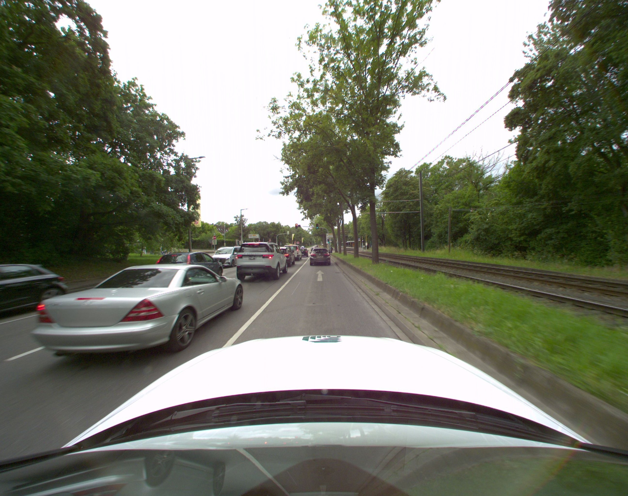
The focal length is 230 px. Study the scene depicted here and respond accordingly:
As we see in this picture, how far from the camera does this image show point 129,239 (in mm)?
20370

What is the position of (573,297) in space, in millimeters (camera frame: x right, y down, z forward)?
(6630, 1294, 6107)

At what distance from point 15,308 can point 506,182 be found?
81.7ft

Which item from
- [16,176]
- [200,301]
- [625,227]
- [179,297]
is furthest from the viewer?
[625,227]

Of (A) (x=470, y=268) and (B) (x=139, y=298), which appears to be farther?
(A) (x=470, y=268)

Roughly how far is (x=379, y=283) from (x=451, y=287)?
9.96 feet

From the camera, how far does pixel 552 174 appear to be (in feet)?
42.2

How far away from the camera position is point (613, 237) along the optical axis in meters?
11.6

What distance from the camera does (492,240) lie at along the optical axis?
21016 millimetres

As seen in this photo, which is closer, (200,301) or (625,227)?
(200,301)

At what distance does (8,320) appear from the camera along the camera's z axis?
231 inches

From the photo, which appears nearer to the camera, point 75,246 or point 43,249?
point 43,249

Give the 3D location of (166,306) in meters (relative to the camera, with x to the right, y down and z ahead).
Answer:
(-2.02, 0.78, 3.12)

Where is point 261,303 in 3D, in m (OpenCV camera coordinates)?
(-1.61, 1.57, 6.60)

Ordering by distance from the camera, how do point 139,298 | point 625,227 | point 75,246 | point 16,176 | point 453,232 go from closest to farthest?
point 139,298 < point 16,176 < point 625,227 < point 75,246 < point 453,232

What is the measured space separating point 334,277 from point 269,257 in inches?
136

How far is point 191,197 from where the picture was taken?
20217mm

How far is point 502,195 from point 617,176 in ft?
38.1

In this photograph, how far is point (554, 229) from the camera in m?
15.2

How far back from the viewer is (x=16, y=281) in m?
6.19

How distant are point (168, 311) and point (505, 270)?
51.5 ft

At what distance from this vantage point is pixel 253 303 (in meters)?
6.49

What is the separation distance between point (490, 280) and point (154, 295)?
38.2ft
